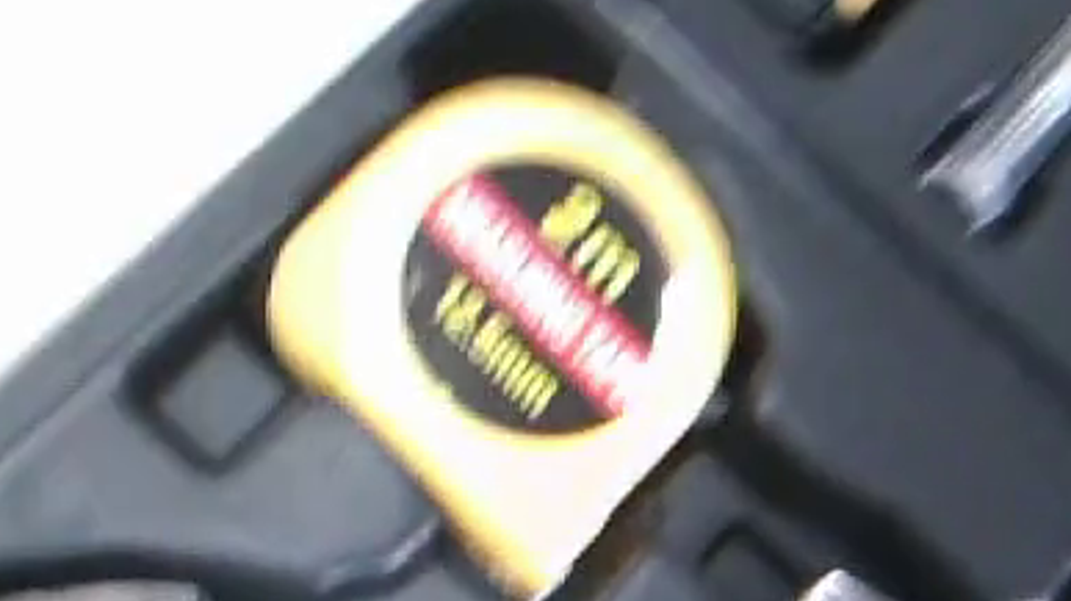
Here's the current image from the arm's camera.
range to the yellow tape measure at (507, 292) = 7.4 inches
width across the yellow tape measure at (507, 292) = 2.3 inches
